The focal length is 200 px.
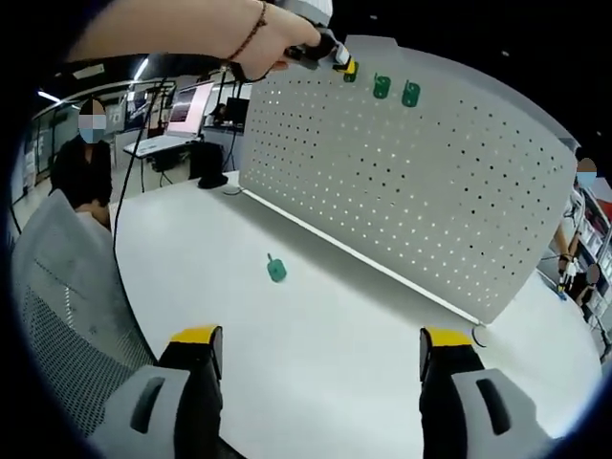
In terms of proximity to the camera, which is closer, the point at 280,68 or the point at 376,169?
the point at 280,68

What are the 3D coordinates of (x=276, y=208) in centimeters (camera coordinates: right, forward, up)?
(-10.4, 49.8, 6.7)

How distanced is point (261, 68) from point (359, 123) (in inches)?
8.11

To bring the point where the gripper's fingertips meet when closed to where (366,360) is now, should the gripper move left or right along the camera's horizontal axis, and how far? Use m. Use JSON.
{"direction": "right", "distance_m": 0.049}

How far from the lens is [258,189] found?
505 millimetres

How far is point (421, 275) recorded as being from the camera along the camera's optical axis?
0.330 metres

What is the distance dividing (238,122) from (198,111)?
2.282m

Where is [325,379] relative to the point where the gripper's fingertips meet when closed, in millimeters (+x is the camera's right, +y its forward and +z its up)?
(-3, 54, -103)

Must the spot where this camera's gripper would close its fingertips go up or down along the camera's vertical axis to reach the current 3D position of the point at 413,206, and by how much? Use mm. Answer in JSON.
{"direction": "up", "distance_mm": 103}

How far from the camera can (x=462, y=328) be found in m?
0.270

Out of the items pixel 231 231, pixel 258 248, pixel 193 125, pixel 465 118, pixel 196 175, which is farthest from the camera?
pixel 196 175

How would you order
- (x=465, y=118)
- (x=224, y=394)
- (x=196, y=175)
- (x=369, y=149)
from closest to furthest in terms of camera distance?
(x=224, y=394) < (x=465, y=118) < (x=369, y=149) < (x=196, y=175)

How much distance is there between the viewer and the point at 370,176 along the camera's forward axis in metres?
0.328

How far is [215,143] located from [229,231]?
8.320ft

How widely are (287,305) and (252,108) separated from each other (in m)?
0.471

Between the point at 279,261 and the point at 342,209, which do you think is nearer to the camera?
the point at 279,261

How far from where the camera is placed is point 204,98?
0.543 meters

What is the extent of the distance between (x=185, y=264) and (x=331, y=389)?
27.4 cm

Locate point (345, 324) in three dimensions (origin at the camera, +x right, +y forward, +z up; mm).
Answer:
(37, 255, -121)

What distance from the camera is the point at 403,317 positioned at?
281 millimetres

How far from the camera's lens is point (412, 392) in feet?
0.563

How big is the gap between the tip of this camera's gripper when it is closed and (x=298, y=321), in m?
0.134

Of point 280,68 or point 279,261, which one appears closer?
point 280,68

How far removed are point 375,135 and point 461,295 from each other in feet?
1.051

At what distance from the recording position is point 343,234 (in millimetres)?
400

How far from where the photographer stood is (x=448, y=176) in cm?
25.1

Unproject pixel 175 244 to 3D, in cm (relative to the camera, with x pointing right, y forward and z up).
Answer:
(-25.9, 30.1, -1.6)
